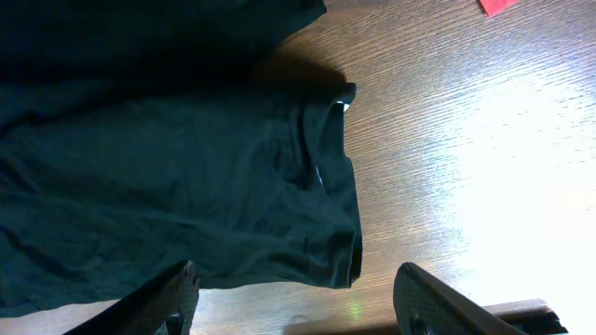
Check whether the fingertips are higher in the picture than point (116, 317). yes
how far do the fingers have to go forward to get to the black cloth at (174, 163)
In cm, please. 15.1
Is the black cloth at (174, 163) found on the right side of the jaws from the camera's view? no
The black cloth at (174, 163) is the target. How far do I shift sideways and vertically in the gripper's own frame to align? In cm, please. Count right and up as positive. [-9.9, -2.8]
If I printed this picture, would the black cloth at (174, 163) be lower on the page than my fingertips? no
